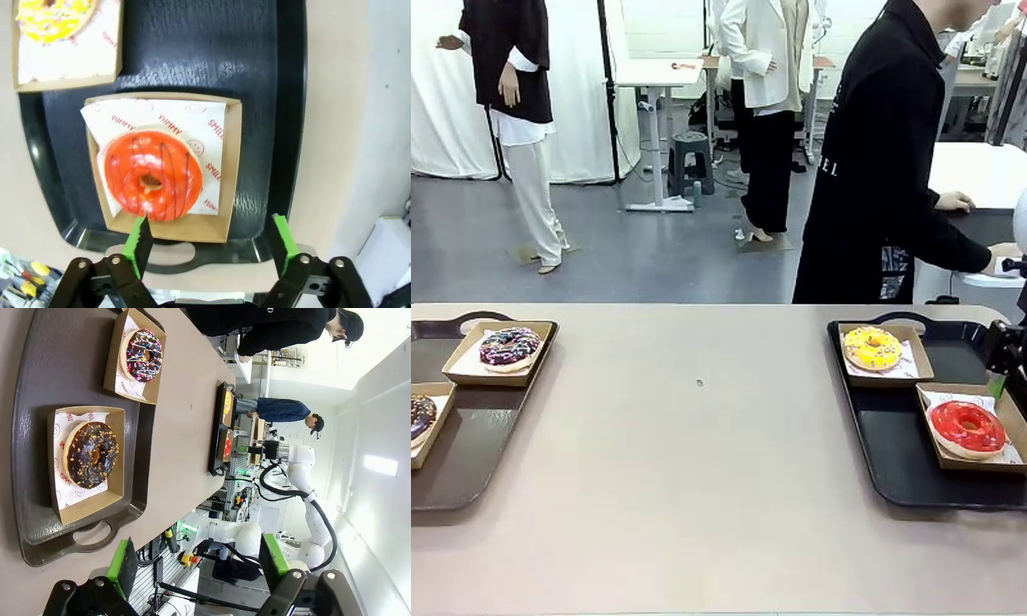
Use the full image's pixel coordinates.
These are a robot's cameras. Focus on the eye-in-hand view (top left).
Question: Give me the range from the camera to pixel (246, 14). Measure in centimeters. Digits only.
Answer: 17.4

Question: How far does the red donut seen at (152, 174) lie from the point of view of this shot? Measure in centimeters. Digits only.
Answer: 19.8

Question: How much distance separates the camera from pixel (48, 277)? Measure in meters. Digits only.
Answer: 0.601

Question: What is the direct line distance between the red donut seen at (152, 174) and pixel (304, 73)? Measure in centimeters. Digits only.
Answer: 15.5

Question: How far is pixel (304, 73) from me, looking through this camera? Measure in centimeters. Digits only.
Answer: 17.0

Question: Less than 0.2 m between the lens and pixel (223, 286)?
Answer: no

